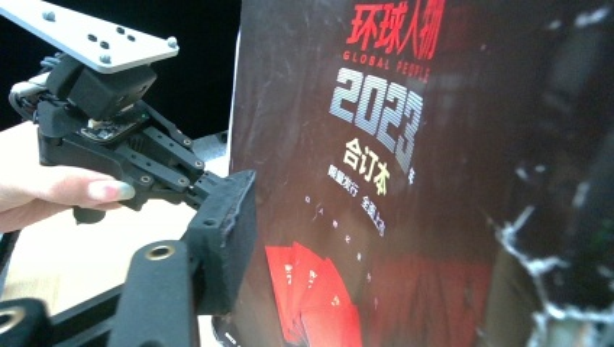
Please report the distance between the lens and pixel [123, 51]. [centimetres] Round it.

Its depth is about 17 centimetres.

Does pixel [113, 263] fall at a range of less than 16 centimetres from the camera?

no

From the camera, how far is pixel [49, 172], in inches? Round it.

I'd say 7 inches.

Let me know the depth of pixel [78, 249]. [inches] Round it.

Maybe 13 inches.

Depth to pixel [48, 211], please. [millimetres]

Depth: 247 millimetres.

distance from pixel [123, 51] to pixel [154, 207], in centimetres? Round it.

Roughly 26 centimetres in a straight line.

